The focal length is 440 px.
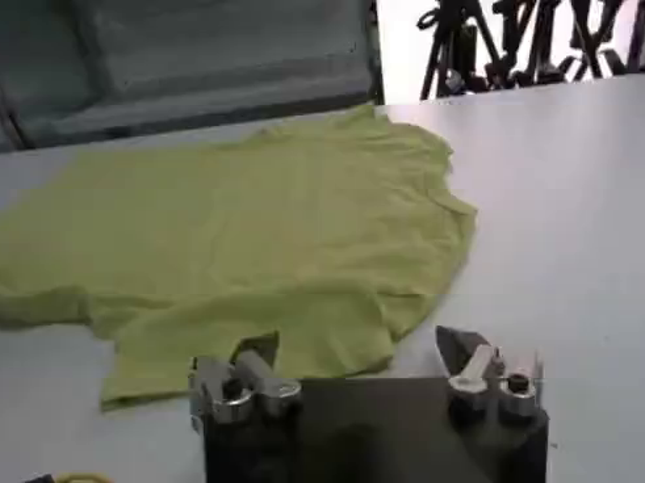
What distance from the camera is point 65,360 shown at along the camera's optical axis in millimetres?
281

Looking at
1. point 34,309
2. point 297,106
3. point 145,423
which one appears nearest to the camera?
point 145,423

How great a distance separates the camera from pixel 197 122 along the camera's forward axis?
4.969ft

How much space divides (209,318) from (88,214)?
27.0 centimetres

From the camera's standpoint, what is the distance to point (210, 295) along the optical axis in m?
0.29

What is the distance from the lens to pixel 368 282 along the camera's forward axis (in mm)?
278

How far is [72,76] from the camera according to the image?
1385mm

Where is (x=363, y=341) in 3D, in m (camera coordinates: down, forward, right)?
(0.056, 0.240, 0.023)

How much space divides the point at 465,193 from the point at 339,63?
1065 mm

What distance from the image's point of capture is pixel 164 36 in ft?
4.76

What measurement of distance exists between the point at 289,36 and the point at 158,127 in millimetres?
554

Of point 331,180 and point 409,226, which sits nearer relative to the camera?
point 409,226

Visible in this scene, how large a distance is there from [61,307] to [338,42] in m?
1.33

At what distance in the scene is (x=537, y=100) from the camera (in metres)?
0.56

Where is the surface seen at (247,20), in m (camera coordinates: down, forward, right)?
(-0.704, 1.410, -0.236)

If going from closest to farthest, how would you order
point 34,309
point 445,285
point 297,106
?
point 445,285, point 34,309, point 297,106

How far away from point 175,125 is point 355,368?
148.7cm

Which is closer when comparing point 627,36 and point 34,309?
point 34,309

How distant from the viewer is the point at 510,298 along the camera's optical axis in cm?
25.7

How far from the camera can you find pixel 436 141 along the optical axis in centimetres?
47.1

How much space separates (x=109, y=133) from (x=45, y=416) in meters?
1.48

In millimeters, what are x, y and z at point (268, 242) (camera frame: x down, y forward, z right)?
(1, 358, -43)

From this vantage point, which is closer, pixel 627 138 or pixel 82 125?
pixel 627 138
